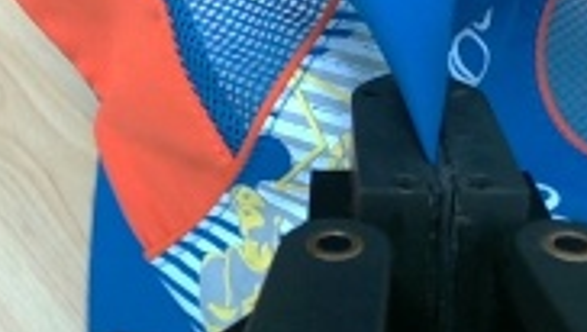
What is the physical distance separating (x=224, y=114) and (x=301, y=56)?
0.066 feet

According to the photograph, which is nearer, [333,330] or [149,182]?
[333,330]

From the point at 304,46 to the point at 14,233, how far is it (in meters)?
0.17

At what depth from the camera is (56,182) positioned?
0.864ft

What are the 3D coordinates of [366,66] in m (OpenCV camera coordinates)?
(0.014, -0.019, 0.132)

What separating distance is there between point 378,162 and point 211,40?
67mm

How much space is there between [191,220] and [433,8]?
7.5 centimetres

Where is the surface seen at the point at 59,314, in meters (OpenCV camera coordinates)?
(-0.080, 0.050, 0.255)

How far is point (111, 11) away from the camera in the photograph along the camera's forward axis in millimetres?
156

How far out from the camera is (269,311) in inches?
2.48

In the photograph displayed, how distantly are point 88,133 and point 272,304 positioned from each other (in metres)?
0.21

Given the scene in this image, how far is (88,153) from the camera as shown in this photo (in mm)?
263

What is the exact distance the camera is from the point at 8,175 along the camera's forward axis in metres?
0.27

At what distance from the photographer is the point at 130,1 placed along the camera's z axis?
0.15 meters

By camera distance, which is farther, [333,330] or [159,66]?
[159,66]

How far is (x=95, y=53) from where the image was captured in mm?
163

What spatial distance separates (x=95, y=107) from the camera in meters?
0.27

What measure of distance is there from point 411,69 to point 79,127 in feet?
0.65

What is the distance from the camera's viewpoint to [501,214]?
0.08 metres

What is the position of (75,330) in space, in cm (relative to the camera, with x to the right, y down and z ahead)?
(-7.3, 5.5, 25.3)
